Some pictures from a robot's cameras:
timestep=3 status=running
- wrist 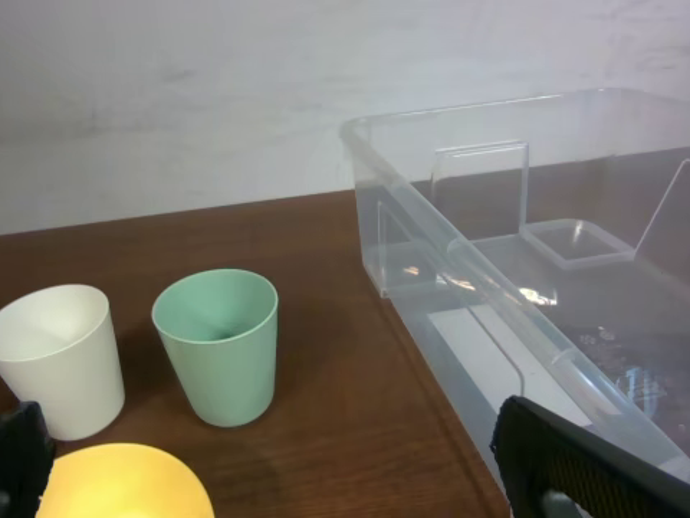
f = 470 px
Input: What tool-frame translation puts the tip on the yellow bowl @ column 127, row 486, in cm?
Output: 8.1 centimeters to the left, 14.9 centimeters down, 10.1 centimeters forward
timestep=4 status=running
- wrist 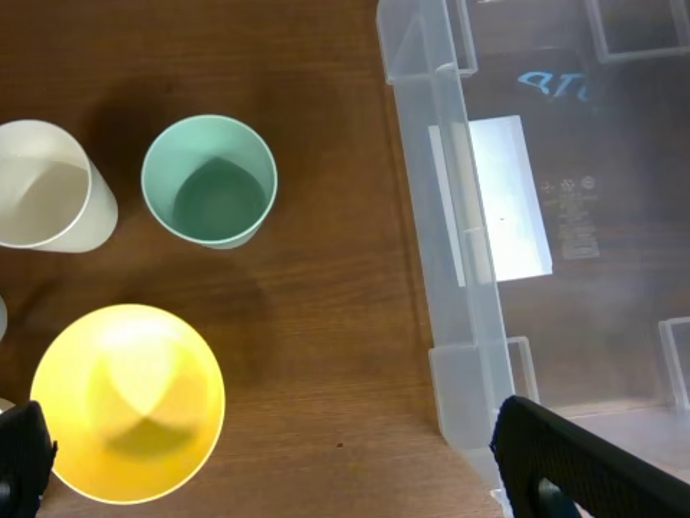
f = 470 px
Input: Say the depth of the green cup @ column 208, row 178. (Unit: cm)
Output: 34.9 centimeters
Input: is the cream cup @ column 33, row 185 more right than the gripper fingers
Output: no
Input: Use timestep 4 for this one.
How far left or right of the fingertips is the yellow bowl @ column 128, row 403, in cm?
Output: 10.5 centimeters to the left
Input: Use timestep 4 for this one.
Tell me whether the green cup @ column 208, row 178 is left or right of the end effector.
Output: left
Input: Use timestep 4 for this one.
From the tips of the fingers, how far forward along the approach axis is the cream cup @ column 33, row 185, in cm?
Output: 24.4 centimeters
